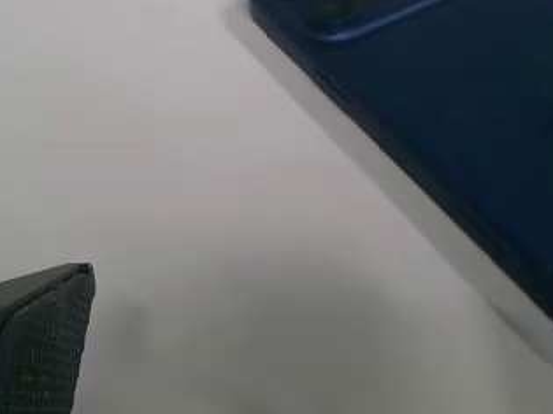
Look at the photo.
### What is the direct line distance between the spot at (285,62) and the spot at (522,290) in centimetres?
9.2 cm

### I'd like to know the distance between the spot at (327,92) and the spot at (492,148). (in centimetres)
4.6 cm

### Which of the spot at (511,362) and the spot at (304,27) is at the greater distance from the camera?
the spot at (304,27)

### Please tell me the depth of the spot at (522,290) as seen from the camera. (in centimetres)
14.5 cm

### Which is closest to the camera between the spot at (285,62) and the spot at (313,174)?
the spot at (313,174)

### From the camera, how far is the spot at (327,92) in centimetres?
18.5 cm

